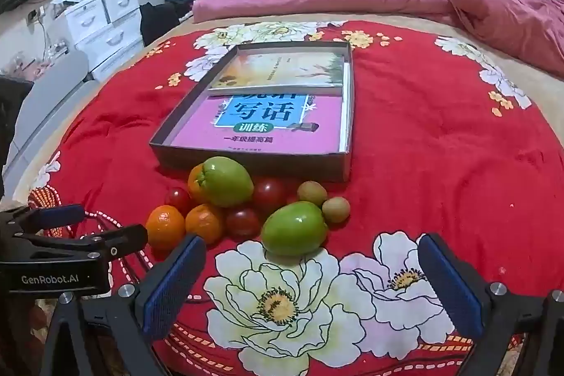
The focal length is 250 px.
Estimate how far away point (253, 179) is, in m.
0.25
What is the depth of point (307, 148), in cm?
27.3
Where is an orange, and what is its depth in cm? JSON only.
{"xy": [165, 225], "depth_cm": 19.0}
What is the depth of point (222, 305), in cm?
16.8
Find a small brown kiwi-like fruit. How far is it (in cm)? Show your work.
Pixel: (335, 208)
Opposite edges: (333, 197), (340, 222)
Size in the image = sqrt((340 - 333)**2 + (222 - 197)**2) = 26 px
True size ~ 2.2 cm
Depth = focal length * true size / size in the image = 250 * 2.2 / 26 = 21.2 cm
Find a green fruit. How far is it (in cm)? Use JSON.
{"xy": [296, 229], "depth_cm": 18.6}
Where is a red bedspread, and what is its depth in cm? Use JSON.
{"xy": [456, 154], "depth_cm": 25.1}
